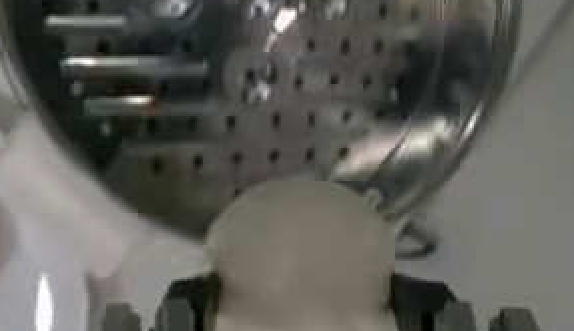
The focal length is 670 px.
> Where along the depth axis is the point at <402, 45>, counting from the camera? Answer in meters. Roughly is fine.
Estimated at 0.44 meters.
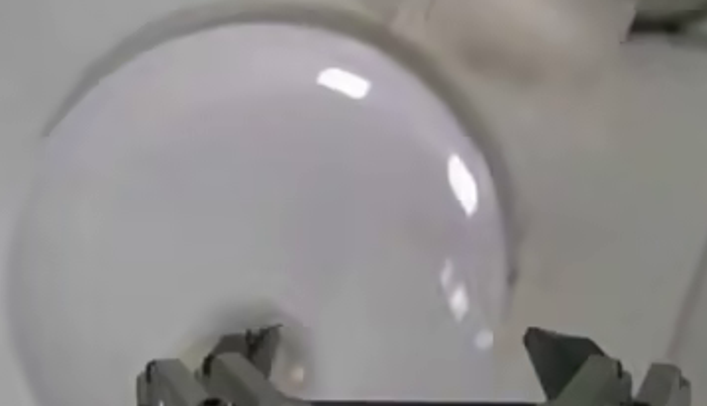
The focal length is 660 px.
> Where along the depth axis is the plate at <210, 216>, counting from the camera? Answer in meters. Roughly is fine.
Estimated at 0.42 meters.
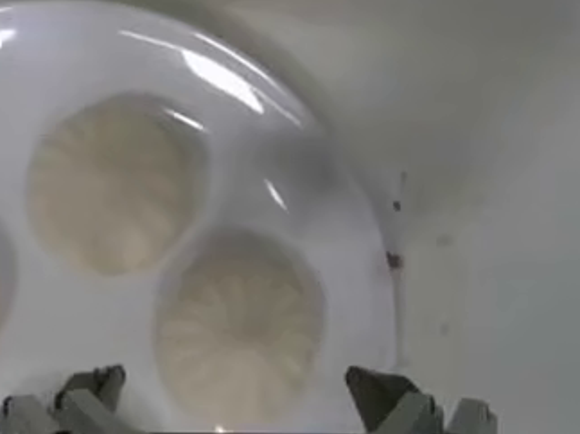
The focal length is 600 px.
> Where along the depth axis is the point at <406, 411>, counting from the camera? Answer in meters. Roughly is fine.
Estimated at 0.18 meters.
